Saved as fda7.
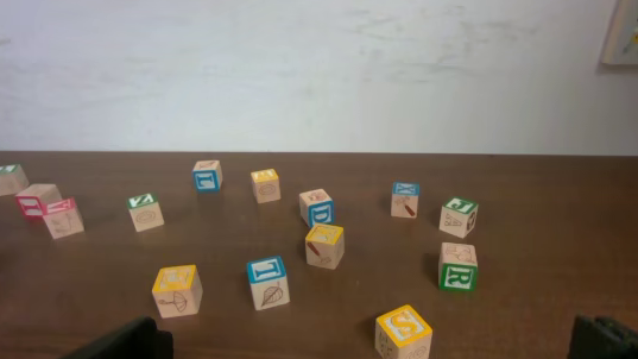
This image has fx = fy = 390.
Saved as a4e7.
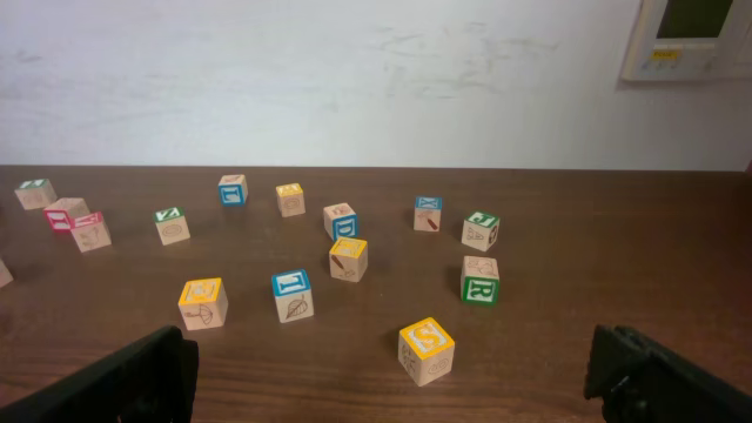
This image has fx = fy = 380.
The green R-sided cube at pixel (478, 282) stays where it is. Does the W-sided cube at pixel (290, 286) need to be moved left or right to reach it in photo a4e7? right
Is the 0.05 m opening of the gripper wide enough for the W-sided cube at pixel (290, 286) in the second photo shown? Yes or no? yes
